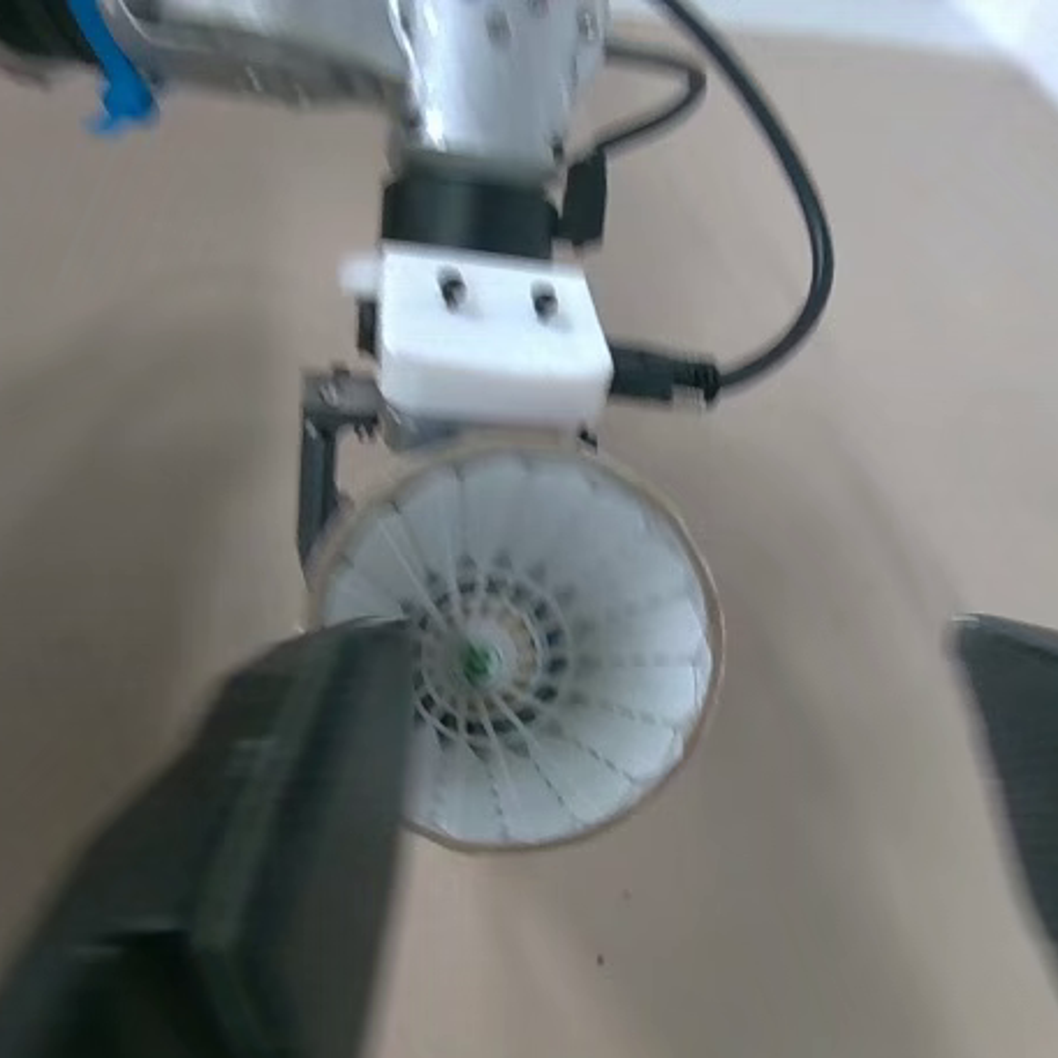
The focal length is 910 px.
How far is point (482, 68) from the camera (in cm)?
21.2
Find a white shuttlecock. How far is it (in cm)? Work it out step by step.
Pixel: (552, 589)
Endpoints: (447, 458), (613, 818)
Apparent span = √((613 - 447)² + (818 - 458)²) = 396 px
True span ≈ 6.6 cm
Depth = focal length · true span / apparent span = 910 · 6.6 / 396 = 15.2 cm
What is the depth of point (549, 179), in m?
0.231
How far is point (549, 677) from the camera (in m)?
0.165
